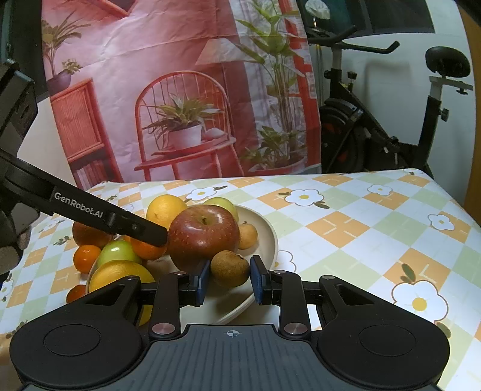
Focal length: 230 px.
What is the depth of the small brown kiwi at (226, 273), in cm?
14.5
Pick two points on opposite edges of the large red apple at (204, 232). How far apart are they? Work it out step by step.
True size ≈ 6.2 cm
Endpoints: (167, 250), (234, 219)
Size in pixels = √((234 − 167)² + (250 − 219)²) = 74 px
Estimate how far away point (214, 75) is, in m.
0.83
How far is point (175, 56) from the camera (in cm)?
73.8
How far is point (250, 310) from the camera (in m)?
0.16
